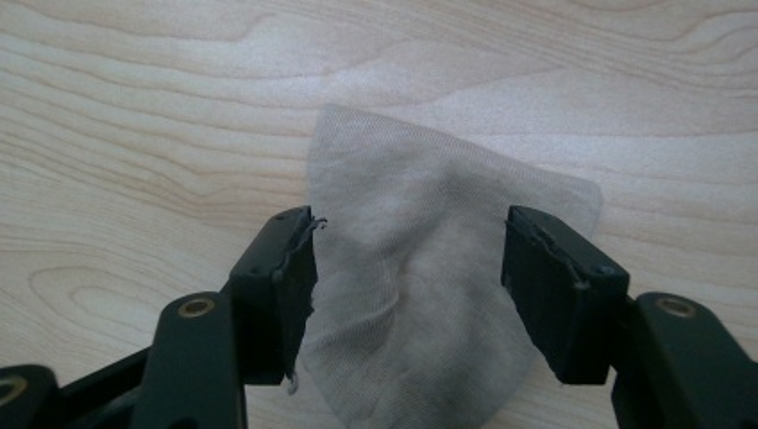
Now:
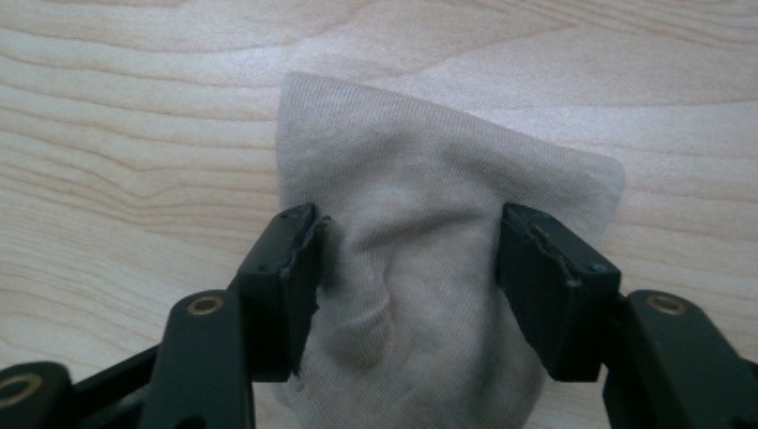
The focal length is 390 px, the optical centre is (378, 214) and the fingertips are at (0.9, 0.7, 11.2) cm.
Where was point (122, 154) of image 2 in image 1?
[186, 160]
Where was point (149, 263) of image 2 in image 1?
[204, 251]
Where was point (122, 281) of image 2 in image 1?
[181, 265]
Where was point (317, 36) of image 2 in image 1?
[350, 69]
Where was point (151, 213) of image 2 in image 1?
[207, 209]
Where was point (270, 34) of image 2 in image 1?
[312, 66]
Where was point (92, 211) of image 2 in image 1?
[159, 206]
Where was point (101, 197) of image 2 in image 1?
[166, 194]
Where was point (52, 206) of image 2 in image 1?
[127, 200]
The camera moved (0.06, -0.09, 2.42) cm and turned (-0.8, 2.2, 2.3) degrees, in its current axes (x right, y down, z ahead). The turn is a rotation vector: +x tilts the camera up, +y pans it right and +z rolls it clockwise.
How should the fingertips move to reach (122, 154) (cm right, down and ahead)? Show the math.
Match in image 1: (186, 160)
Lens distortion: small
Without the rotation = (186, 160) rotated by (0.8, -2.2, -2.3) degrees = (164, 162)
Disparity in x = 164 - 122 = 42 px
Pixels from centre = 164 - 378 = -214 px
Depth = (focal length × move right - pixels from centre × move ahead) / disparity = (390 × 0.06 - (-214) × 2.42) / 42 = (23.4 - (-517.88)) / 42 = 541.28 / 42 = 12.9 cm
Right of the camera = (x - centre x) × depth / focal length = (122 - 378) × 12.9 / 390 = -8.5 cm
Down from the camera = (y - centre y) × depth / focal length = (154 - 214) × 12.9 / 390 = -2.0 cm
Offset = (right, down, depth) - fingertips = (-8.5, -2.0, 12.9) - (0.9, 0.7, 11.2) = (-9.4, -2.7, 1.7) cm
Would closing now pinch that exact spot? no
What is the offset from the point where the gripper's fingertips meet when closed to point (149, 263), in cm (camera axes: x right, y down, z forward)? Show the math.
Match in image 1: (204, 251)
Lens distortion: small
Without the rotation = (204, 251) rotated by (0.8, -2.2, -2.3) degrees = (188, 254)
Disparity in x = 188 - 149 = 39 px
Pixels from centre = 188 - 378 = -190 px
Depth = (focal length × move right - pixels from centre × move ahead) / disparity = (390 × 0.06 - (-190) × 2.42) / 39 = (23.4 - (-459.8)) / 39 = 483.2 / 39 = 12.4 cm
Right of the camera = (x - centre x) × depth / focal length = (149 - 378) × 12.4 / 390 = -7.3 cm
Down from the camera = (y - centre y) × depth / focal length = (263 - 214) × 12.4 / 390 = 1.6 cm
Offset = (right, down, depth) - fingertips = (-7.3, 1.6, 12.4) - (0.9, 0.7, 11.2) = (-8.2, 0.9, 1.2) cm
Would closing now pinch that exact spot? no
